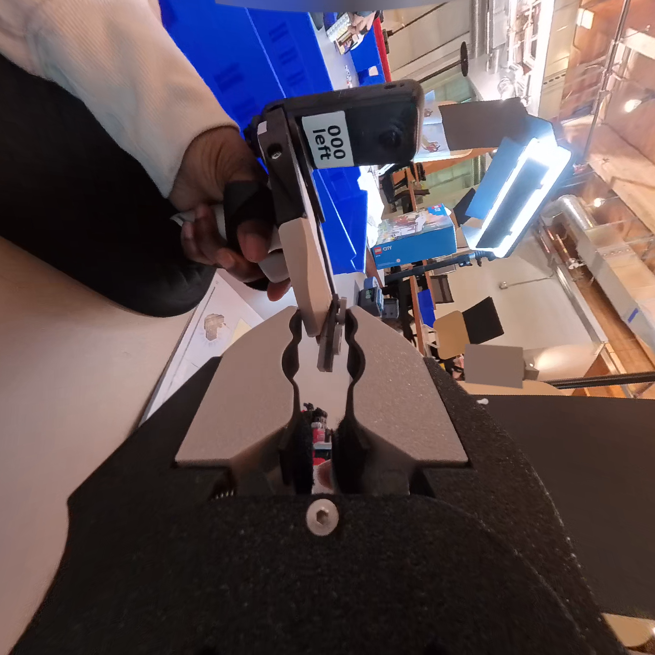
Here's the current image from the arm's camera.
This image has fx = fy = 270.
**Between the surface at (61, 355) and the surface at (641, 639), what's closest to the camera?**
The surface at (61, 355).

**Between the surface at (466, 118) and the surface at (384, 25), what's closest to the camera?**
The surface at (466, 118).

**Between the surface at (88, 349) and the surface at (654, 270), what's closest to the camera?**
The surface at (88, 349).

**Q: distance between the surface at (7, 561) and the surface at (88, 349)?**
9.8 cm.

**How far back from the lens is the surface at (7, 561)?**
12.0 cm.

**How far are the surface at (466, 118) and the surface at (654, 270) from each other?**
362.8 cm.

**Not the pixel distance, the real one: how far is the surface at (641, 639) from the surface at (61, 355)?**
66.8 cm.

